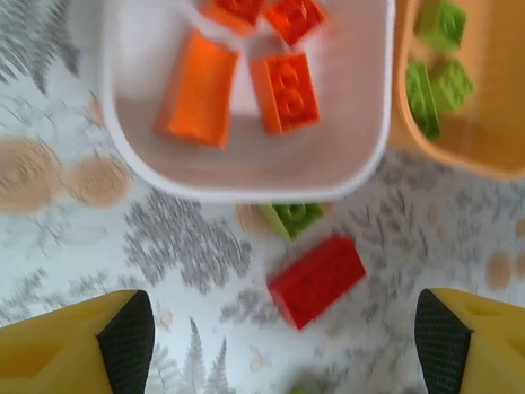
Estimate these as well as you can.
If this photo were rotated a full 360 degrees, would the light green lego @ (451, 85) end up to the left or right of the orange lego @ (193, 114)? right
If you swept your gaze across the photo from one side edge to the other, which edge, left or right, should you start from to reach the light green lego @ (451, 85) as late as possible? left
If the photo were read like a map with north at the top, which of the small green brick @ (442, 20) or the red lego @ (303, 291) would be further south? the red lego
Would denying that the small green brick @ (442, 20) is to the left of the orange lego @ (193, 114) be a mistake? no
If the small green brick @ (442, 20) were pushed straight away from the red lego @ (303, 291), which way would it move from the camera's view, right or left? right
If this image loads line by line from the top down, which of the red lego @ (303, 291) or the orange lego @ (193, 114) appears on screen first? the orange lego
